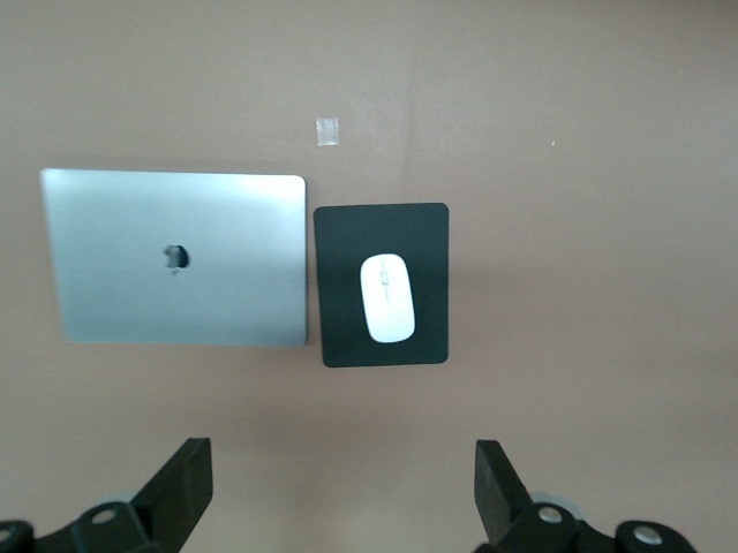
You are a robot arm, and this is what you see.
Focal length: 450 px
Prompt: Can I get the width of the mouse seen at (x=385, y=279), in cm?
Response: About 5.7 cm.

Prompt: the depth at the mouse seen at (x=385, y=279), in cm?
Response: Roughly 53.6 cm from the viewpoint.

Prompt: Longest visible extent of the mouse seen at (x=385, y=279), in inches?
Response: Estimated 4.2 in.

